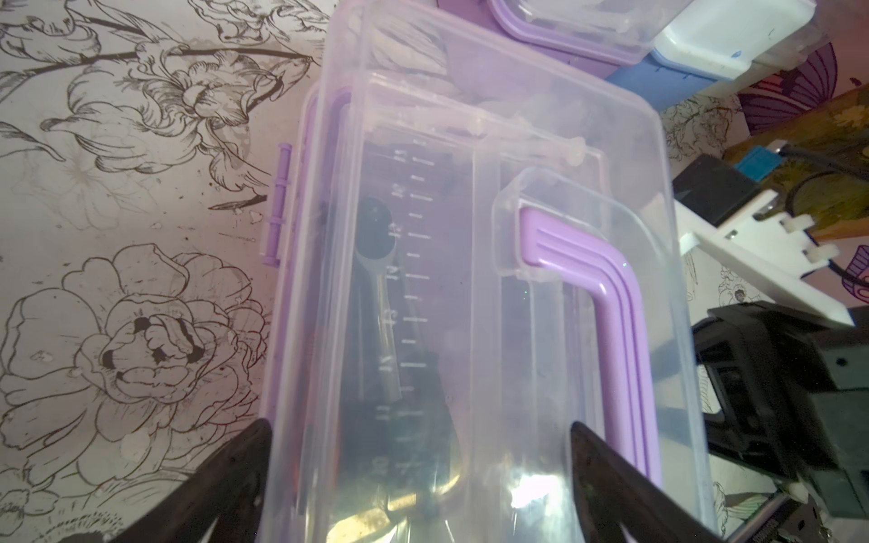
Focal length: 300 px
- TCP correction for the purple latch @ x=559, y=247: right: 51mm; up: 44mm
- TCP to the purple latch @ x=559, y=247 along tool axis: 39mm
